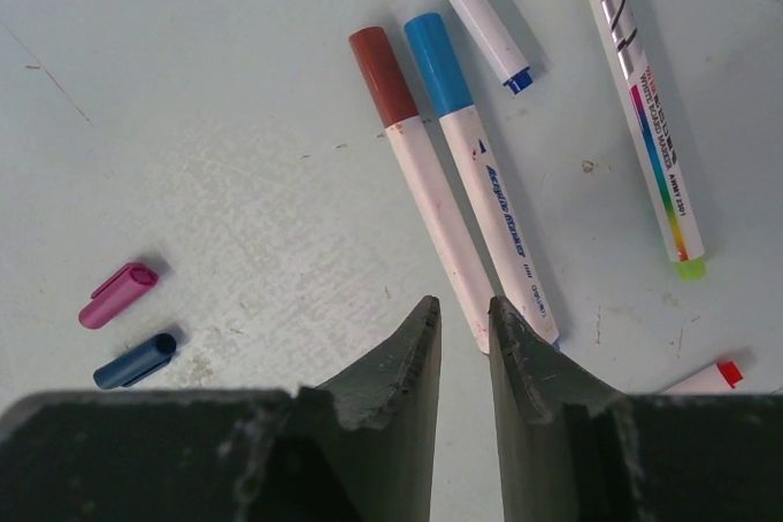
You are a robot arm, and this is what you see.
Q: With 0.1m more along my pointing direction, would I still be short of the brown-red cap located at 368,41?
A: nope
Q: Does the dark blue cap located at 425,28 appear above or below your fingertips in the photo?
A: above
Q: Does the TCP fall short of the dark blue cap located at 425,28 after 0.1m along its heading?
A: nope
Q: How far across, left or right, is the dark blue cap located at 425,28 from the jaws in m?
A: 0.01 to the left
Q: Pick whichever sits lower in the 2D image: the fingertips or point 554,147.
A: the fingertips
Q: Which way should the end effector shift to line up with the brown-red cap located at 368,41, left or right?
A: left
